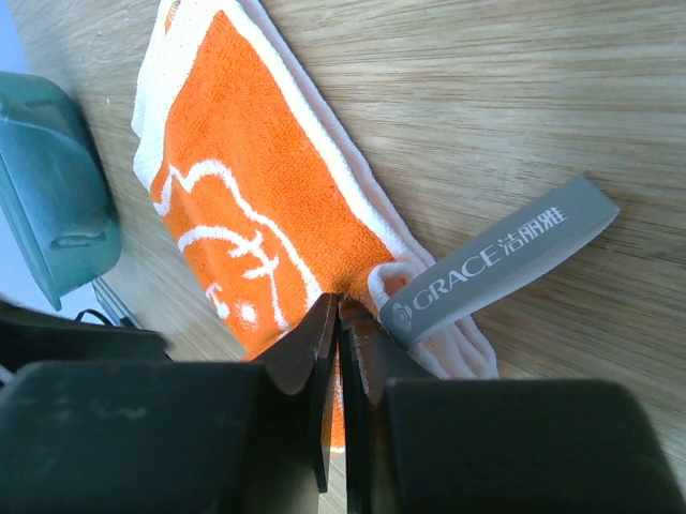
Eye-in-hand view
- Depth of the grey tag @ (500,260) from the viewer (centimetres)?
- About 9.7 cm.
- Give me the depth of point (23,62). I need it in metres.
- Around 0.551 m.
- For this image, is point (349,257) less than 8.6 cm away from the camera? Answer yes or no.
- No
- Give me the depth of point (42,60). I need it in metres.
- That's 0.461 m.
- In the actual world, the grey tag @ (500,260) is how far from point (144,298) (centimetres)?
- Just about 44.2 cm.
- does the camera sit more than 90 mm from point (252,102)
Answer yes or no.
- Yes
